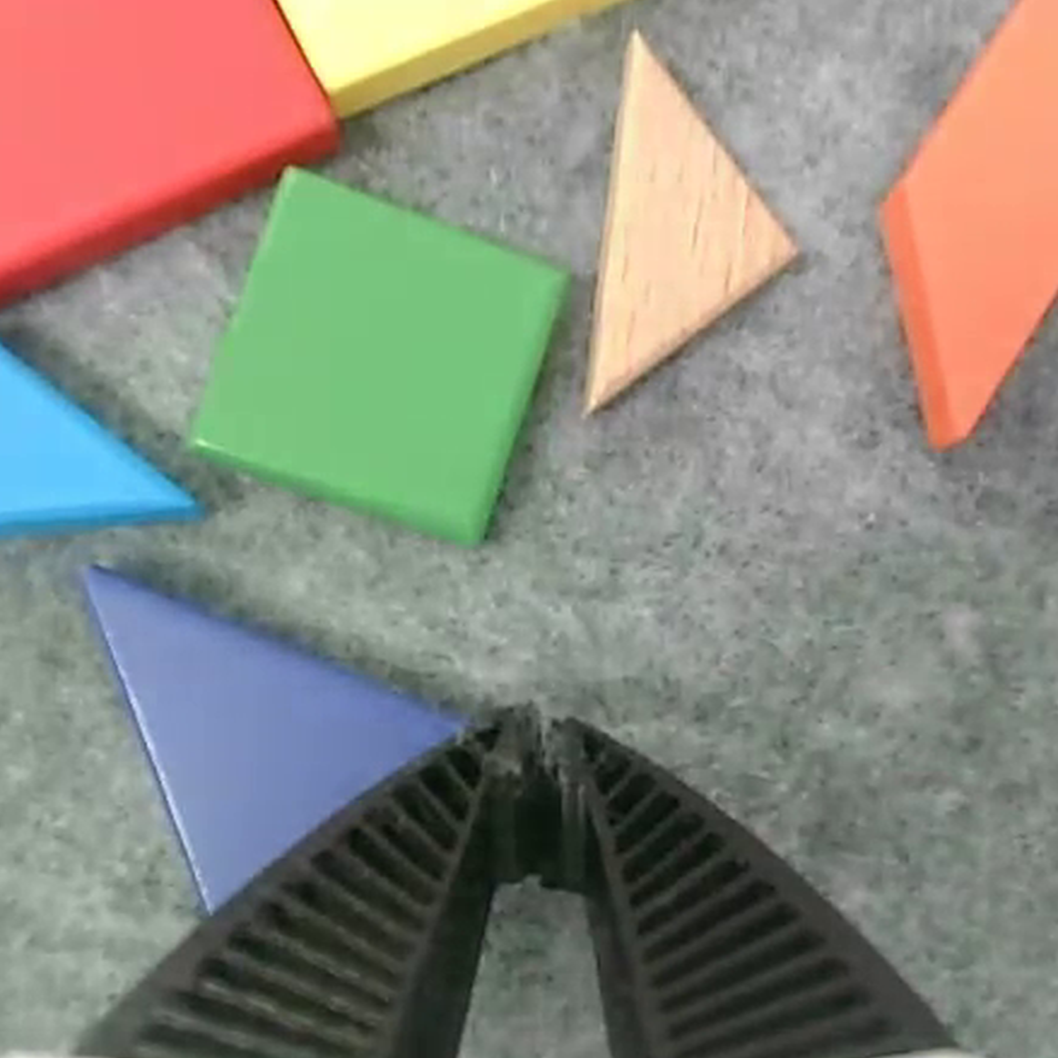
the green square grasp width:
3 centimetres
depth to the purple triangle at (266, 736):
12 centimetres
